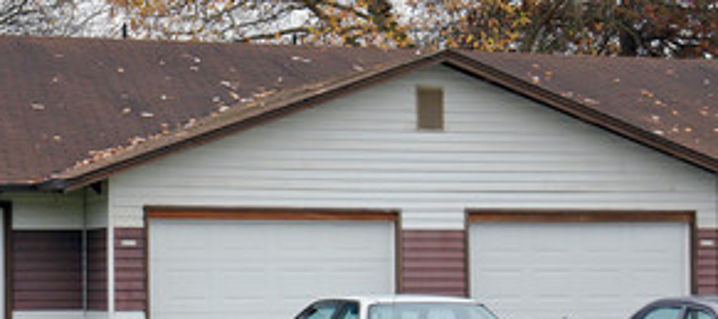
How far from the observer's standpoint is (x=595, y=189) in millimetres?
20480

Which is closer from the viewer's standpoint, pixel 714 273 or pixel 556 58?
pixel 714 273

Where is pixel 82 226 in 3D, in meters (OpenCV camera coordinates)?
(-3.02, 0.73, 19.44)

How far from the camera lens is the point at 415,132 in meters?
19.8

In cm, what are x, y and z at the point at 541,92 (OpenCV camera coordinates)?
(201, -73, 1979)

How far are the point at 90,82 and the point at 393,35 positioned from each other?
13289 mm

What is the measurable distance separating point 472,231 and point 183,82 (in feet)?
15.2

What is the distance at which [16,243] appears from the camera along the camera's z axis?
62.5 ft

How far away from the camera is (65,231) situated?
1931cm

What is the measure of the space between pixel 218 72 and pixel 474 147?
4596 mm

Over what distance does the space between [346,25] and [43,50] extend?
468 inches

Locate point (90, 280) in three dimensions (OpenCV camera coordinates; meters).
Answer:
(-2.91, 1.31, 19.23)

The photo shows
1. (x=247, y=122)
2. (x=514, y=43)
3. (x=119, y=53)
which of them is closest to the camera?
(x=247, y=122)

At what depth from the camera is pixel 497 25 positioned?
3561 centimetres

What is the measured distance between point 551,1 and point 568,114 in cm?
1619

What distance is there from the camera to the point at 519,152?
66.2 ft

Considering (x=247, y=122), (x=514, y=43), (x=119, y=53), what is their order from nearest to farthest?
(x=247, y=122) < (x=119, y=53) < (x=514, y=43)

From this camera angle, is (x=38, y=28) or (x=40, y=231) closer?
(x=40, y=231)

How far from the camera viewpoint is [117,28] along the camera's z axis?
37.2 metres

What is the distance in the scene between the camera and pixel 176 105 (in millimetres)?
21716

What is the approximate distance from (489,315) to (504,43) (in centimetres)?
1979

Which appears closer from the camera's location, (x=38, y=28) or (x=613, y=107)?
(x=613, y=107)

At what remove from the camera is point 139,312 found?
1851cm
